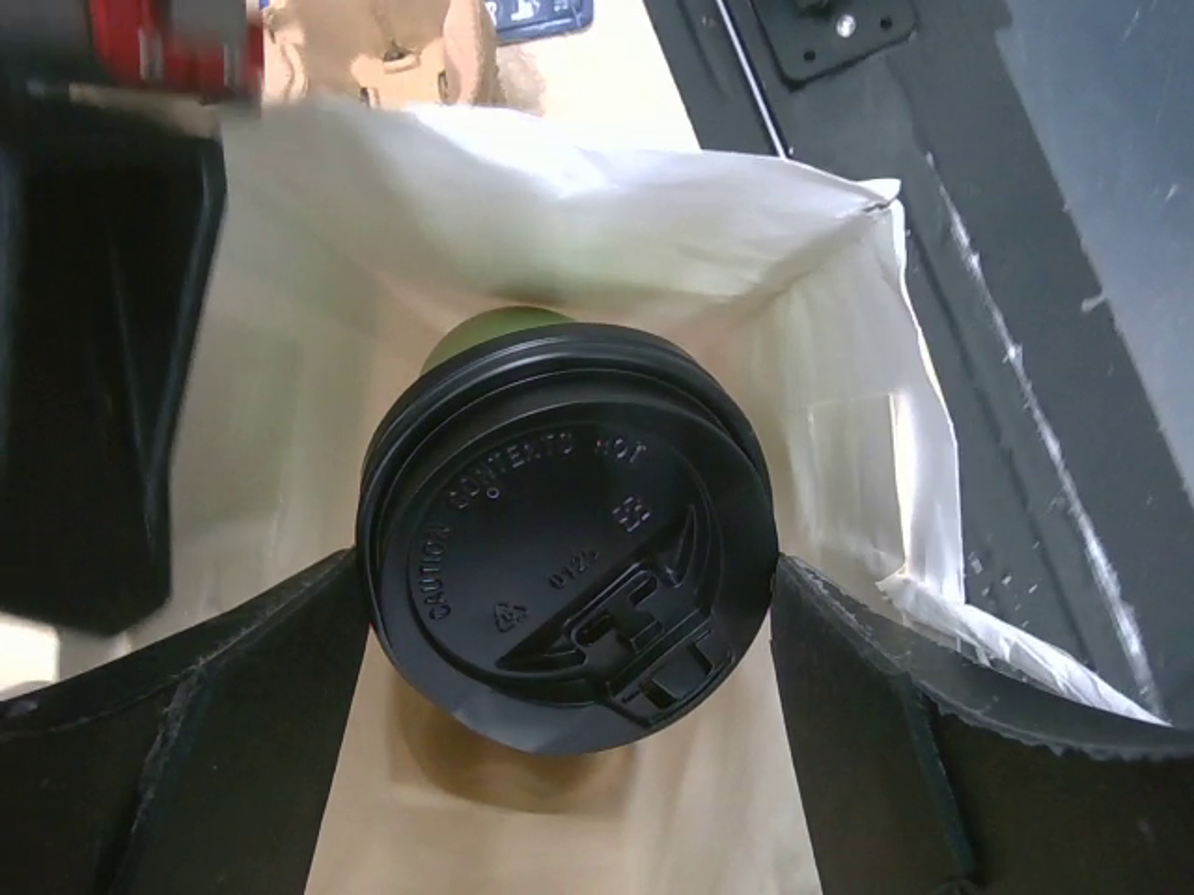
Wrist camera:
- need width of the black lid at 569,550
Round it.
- 8 cm
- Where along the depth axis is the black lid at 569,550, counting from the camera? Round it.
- 14 cm
